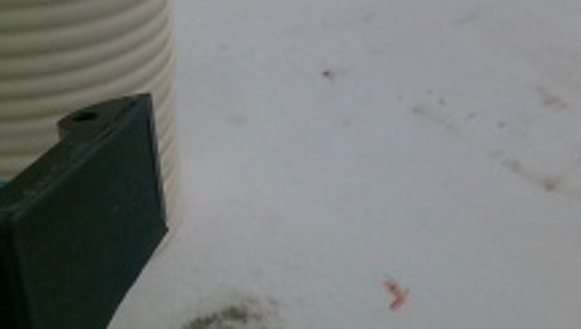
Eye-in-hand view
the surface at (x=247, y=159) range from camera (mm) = 234
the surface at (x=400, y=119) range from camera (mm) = 265
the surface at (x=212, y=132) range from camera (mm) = 246
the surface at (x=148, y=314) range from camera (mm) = 175
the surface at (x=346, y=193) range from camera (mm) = 221
